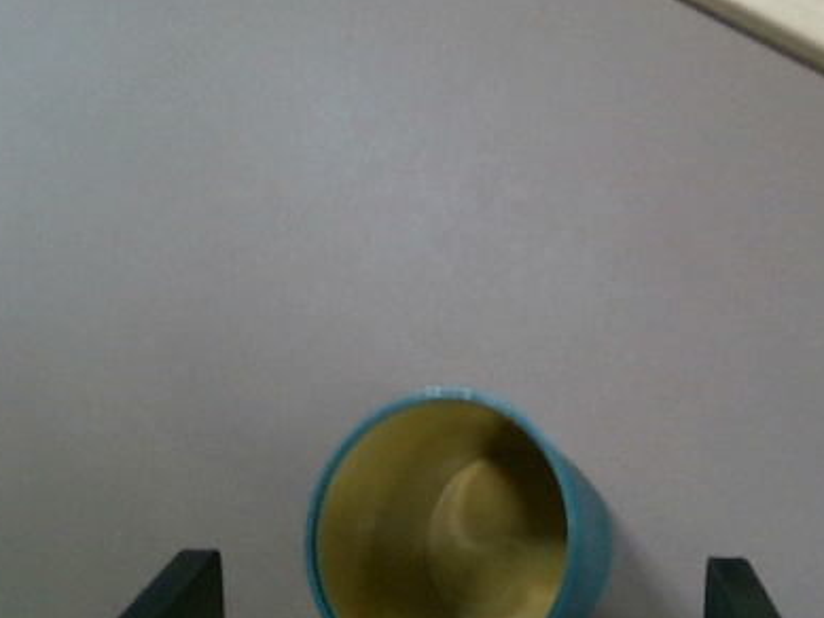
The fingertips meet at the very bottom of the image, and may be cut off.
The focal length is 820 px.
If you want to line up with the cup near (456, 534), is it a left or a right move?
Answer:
For the cup near (456, 534), it's left.
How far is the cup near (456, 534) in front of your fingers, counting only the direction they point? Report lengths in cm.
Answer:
Approximately 15.9 cm.
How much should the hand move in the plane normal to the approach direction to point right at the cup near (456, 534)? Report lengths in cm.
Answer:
It's 1.4 cm left and 4.9 cm down.
